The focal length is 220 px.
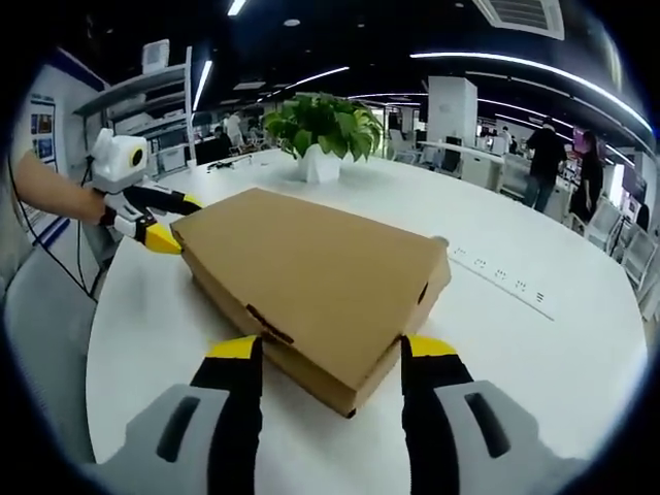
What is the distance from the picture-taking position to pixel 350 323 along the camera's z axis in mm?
110

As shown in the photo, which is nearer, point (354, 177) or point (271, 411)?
point (271, 411)

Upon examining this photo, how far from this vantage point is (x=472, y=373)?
0.486 feet

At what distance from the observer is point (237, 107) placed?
5386 mm

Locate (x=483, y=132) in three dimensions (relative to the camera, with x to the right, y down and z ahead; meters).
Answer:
(4.219, -3.077, 4.309)

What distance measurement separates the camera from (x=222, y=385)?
6.1 centimetres

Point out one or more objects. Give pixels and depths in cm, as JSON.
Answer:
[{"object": "potted plant", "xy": [322, 129], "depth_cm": 54.6}]

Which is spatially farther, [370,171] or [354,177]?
[370,171]

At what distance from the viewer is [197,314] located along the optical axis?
0.734 feet

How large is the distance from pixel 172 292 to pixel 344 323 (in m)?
0.28

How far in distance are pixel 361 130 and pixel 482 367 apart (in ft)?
1.98

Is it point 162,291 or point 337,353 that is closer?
point 337,353

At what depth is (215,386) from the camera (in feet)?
0.20

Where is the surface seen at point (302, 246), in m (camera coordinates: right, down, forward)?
(-0.022, 0.002, 0.173)

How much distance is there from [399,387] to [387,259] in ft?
0.38

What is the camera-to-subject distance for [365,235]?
0.18 metres

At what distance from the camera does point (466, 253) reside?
1.062 ft

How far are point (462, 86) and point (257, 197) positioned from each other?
560.8 centimetres
